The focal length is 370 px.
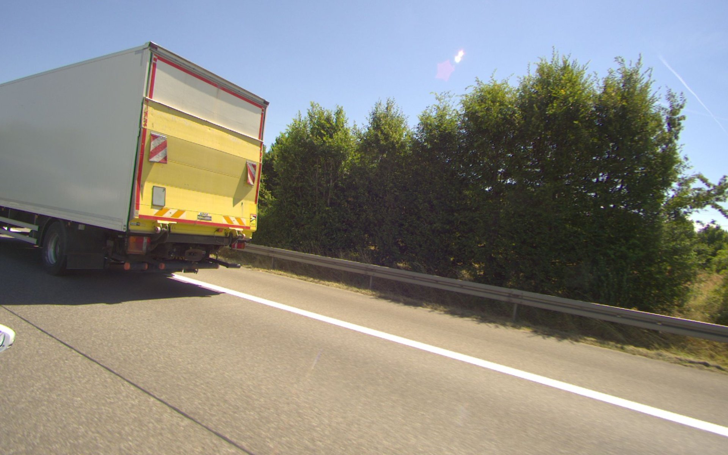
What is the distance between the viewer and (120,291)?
677cm

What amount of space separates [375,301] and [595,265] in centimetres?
605

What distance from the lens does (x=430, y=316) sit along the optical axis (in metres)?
8.36

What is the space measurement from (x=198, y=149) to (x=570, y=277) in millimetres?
10821

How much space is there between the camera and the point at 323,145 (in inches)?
588

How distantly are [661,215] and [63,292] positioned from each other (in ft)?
42.5

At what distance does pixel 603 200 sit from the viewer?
1031cm

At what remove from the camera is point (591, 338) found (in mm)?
9364

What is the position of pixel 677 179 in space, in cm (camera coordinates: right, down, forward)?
(773, -139, 929)

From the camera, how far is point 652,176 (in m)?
9.79

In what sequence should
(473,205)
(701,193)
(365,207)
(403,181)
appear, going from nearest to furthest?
(701,193)
(473,205)
(403,181)
(365,207)

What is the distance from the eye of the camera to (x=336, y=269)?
11.4 meters

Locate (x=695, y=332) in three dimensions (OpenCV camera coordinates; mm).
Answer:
(6276, 1730, 7122)

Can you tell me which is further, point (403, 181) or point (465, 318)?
point (403, 181)

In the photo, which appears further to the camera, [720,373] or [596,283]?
[596,283]

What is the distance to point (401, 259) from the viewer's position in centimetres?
1316

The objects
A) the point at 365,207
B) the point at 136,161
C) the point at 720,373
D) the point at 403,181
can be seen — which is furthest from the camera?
the point at 365,207

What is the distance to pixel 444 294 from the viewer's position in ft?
38.2

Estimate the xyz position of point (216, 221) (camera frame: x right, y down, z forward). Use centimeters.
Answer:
(-237, -25, 595)

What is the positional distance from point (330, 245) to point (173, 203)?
371 inches

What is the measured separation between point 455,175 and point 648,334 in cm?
719

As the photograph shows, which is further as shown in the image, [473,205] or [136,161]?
[473,205]

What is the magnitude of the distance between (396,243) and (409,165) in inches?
117
